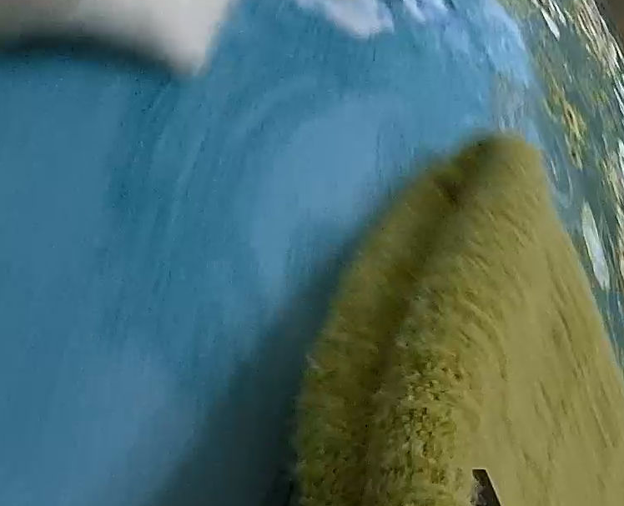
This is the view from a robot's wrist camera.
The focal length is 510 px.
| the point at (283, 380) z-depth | 17 cm |
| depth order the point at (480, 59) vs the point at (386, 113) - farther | The point at (480, 59) |
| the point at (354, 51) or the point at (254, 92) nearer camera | The point at (254, 92) |
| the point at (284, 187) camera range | 19 cm |
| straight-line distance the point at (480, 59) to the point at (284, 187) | 26 cm |
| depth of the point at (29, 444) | 11 cm |
